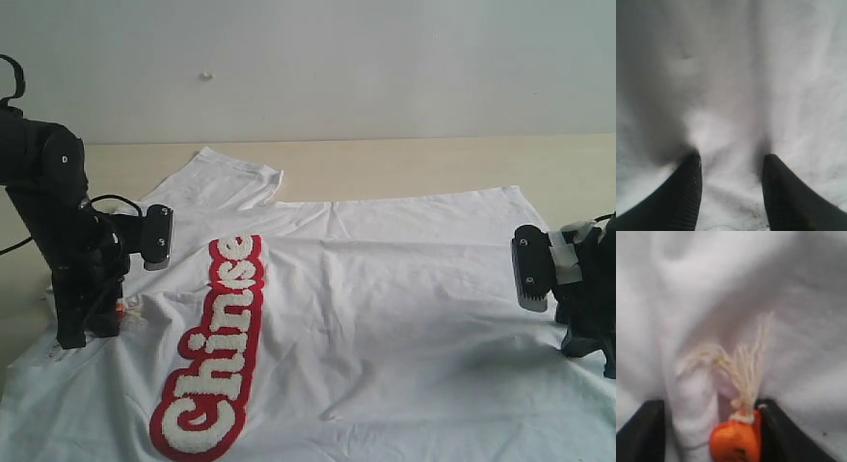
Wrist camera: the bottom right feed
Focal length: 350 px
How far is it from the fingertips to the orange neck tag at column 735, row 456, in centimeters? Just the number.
2.0
